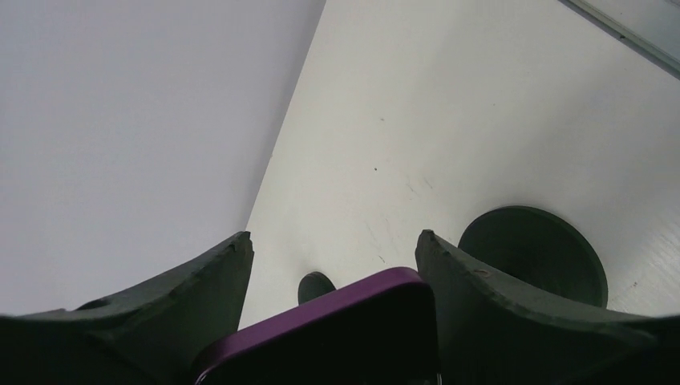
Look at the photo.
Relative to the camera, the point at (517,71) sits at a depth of 25.8 cm.
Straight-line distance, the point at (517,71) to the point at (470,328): 23.1 cm.
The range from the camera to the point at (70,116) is 46.3 cm.
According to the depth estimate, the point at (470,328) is 9.3 cm from the camera.
